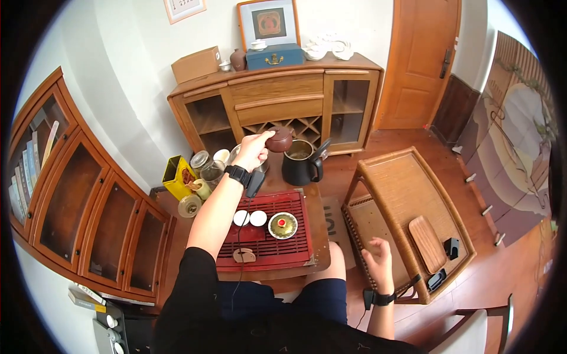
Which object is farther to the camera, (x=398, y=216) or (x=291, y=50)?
(x=291, y=50)

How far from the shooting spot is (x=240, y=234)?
0.56m

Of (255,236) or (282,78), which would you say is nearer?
(255,236)

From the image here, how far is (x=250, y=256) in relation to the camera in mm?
503

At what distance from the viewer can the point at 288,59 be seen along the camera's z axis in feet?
2.87

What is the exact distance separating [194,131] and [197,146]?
0.483ft

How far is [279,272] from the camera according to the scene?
52.4cm

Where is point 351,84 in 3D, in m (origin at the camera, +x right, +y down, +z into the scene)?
(0.614, -0.880, 1.431)

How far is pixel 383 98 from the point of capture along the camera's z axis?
1.48 metres

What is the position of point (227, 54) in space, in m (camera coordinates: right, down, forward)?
(-0.406, -0.880, 1.004)

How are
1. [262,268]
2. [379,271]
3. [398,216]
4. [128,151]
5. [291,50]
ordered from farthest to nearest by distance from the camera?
1. [128,151]
2. [291,50]
3. [398,216]
4. [262,268]
5. [379,271]

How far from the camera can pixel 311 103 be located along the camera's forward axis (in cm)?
111.5

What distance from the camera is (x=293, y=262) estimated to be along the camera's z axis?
50.6cm

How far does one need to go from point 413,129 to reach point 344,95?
1.05 m

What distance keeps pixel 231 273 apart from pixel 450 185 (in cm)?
241.4

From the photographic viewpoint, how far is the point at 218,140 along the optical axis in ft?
5.02

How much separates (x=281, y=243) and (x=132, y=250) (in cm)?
108.1

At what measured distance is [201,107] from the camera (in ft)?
4.44

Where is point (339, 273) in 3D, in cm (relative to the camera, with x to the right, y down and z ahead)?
(21.8, 37.9, 63.6)

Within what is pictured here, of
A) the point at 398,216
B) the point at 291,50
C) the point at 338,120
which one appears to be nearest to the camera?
the point at 398,216

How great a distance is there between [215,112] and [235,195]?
1.16 meters

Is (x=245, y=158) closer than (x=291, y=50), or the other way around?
(x=245, y=158)

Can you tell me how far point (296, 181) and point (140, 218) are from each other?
1.14 meters
